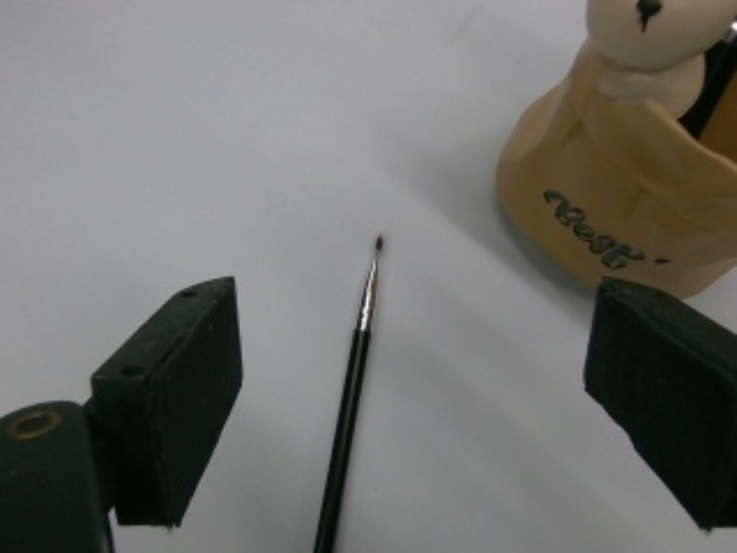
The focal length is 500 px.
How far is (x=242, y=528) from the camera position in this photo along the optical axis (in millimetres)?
150

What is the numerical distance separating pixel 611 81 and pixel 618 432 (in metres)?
0.109

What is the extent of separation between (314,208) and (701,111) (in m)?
0.125

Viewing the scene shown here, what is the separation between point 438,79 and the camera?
0.210 metres

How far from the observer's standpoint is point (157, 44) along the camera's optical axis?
0.702ft

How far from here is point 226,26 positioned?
0.219 metres

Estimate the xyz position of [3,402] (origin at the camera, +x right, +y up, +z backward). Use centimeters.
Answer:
(-11.8, -4.1, -16.1)

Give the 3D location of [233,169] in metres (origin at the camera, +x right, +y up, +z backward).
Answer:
(-0.052, 0.041, -0.193)

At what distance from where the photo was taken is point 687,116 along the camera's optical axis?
0.452ft

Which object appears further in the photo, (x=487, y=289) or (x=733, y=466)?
(x=487, y=289)

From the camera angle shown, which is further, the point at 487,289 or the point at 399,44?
the point at 399,44

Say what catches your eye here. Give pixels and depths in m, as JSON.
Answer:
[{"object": "tan cup", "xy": [675, 187], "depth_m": 0.118}, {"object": "thin brush", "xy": [353, 381], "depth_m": 0.163}]

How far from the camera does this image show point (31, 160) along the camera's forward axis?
19.3 cm

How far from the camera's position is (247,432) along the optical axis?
160mm

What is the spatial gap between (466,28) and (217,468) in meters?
0.203

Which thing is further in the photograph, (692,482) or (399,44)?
(399,44)

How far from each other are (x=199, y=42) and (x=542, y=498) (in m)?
0.220

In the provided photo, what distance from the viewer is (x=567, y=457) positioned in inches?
6.24
